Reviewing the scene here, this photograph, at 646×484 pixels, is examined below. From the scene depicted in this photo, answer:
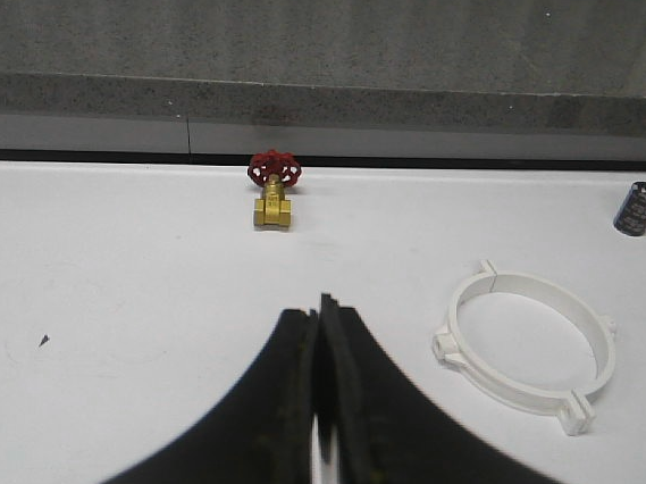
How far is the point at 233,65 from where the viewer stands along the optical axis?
0.551 m

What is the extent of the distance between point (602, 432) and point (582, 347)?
7.4cm

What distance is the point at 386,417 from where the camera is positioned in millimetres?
77

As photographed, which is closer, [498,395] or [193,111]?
[498,395]

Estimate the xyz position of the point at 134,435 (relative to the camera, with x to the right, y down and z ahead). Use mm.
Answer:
(-118, 120, 354)

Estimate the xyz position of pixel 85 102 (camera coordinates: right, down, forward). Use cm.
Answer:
(-22.6, -13.2, 52.5)

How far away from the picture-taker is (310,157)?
1.972ft

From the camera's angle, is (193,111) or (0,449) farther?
(193,111)

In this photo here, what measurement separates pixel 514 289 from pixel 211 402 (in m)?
0.268

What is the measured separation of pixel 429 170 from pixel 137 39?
13.41 inches

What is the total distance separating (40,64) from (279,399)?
0.536 m

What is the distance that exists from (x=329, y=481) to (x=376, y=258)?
413mm

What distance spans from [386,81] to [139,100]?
24.2 centimetres

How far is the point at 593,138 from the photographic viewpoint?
608mm

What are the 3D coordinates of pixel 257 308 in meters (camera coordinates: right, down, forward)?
(-0.052, 0.052, 0.441)

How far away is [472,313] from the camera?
46.0 centimetres

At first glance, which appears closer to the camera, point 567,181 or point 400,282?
point 400,282

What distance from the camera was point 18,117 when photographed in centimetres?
53.9

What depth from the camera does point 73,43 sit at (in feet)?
1.820

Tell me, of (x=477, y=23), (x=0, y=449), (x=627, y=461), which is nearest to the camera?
(x=0, y=449)

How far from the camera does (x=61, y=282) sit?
44.5 cm

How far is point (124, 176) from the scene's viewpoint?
21.96 inches

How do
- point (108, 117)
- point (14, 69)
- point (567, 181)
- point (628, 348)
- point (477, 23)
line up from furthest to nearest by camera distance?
point (477, 23)
point (567, 181)
point (108, 117)
point (14, 69)
point (628, 348)
